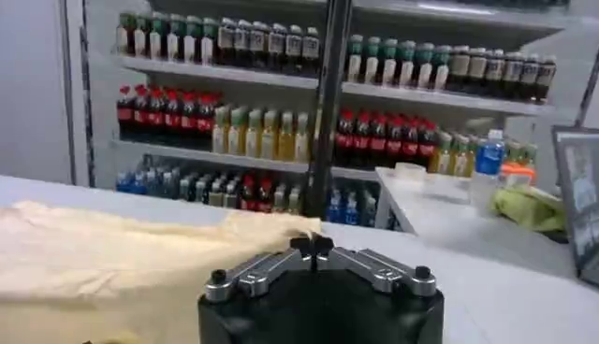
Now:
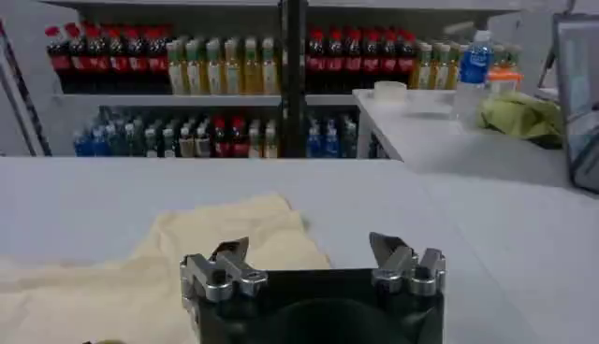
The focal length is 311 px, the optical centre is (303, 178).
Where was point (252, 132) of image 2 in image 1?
[277, 194]
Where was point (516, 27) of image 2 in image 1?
[532, 129]
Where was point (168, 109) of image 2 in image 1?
[204, 164]
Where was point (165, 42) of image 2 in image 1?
[214, 107]
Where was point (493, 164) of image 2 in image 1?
[503, 250]
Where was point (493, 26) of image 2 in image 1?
[510, 126]
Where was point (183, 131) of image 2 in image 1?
[215, 185]
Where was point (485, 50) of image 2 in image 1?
[498, 146]
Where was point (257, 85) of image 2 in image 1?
[289, 153]
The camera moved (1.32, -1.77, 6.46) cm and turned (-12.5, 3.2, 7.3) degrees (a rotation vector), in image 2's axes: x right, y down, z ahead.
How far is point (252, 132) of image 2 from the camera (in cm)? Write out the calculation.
In image 1: (277, 194)
Lens distortion: small
Corrected for the turn = (277, 194) rotated by (12.5, -3.2, -7.3) degrees = (257, 130)
Disparity in x = 257 - 252 = 5 px, too small to triangulate
Depth: about 129.9 cm
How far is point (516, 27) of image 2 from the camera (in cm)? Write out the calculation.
In image 1: (532, 129)
Lens distortion: small
Corrected for the turn = (532, 129) rotated by (12.5, -3.2, -7.3) degrees = (508, 30)
Disparity in x = 508 - 516 = -8 px, too small to triangulate
Depth: about 130.7 cm
